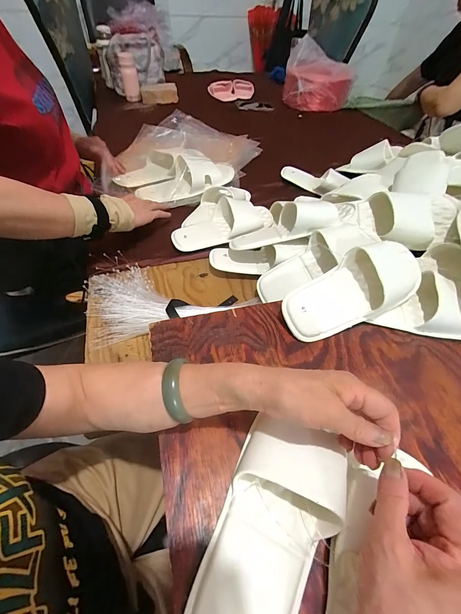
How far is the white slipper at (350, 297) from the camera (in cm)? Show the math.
Opposite edges: (286, 324), (414, 257)
True span across the line of sight: about 21.3 cm
Span in the image = sqrt((414 - 286)^2 + (324 - 257)^2) = 144 px
Focal length: about 280 px
Distance = focal length * true span / span in the image = 280 * 21.3 / 144 = 41.4 cm
